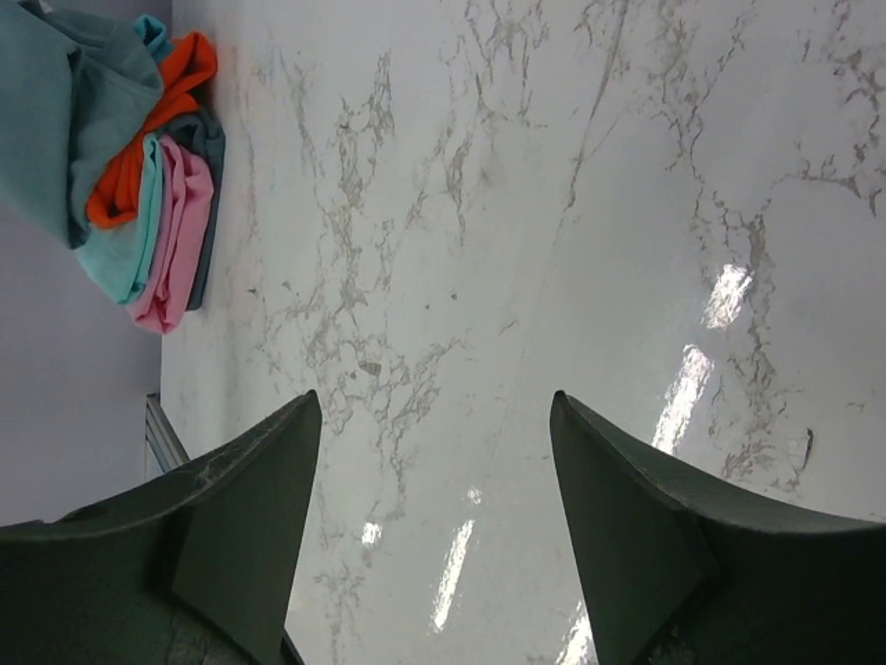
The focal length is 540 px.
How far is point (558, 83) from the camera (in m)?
0.224
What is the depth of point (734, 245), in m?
0.178
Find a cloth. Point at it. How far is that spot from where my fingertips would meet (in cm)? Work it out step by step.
Where the fingertips would meet: pixel (433, 409), depth ~ 14.9 cm
Cloth: pixel (191, 63), depth ~ 49.4 cm
Ahead = object depth - fingertip depth = 49.4 - 14.9 = 34.5 cm
Right of the fingertips ~ -22.8 cm
Down from the fingertips ~ -27.0 cm
Total distance = sqrt(ahead**2 + right**2 + down**2) = sqrt(34.5**2 + (-22.8)**2 + (-27.0)**2) = 49.4 cm
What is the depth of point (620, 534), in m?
0.094
